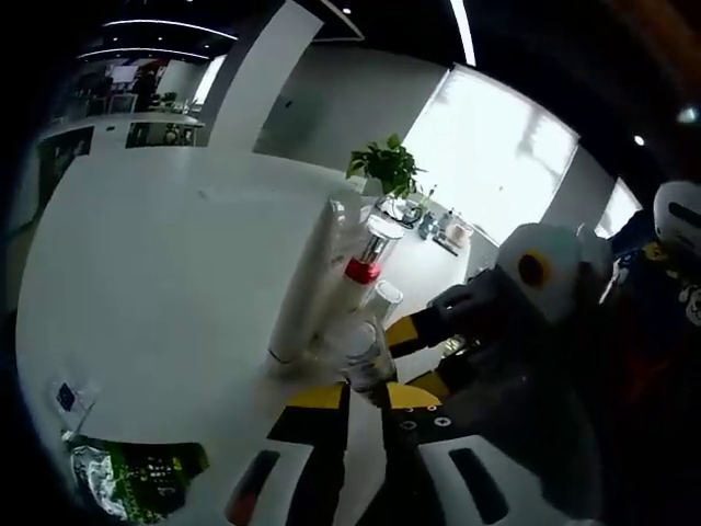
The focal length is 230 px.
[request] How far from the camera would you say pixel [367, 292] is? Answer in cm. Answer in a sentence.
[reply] From where the picture was taken, pixel [367, 292] is about 20.5 centimetres away.
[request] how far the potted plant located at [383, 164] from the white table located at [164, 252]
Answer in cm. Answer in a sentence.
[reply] Measured point to point, the potted plant located at [383, 164] and the white table located at [164, 252] are 103.2 centimetres apart.
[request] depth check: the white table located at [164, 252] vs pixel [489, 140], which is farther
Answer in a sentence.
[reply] Between the white table located at [164, 252] and pixel [489, 140], the object deeper in the scene is pixel [489, 140].
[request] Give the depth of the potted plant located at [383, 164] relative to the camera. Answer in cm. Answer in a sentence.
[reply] Relative to the camera, the potted plant located at [383, 164] sits at a depth of 104.6 centimetres.
